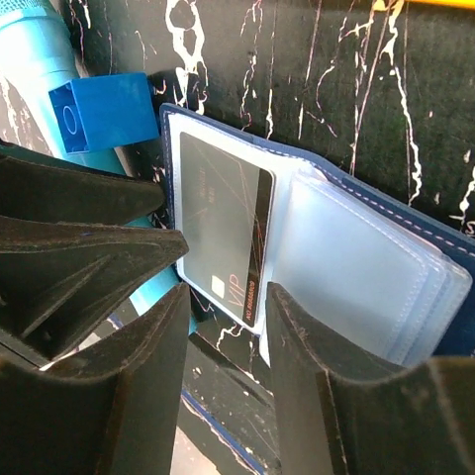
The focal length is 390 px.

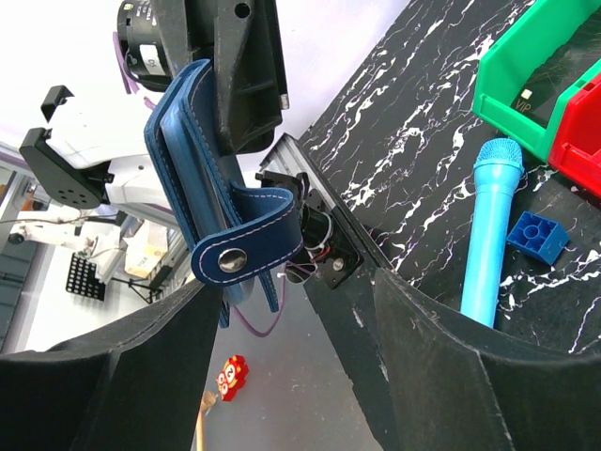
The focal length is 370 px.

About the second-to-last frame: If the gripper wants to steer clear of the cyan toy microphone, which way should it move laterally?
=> Right.
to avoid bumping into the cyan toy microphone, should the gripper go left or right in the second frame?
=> Left.
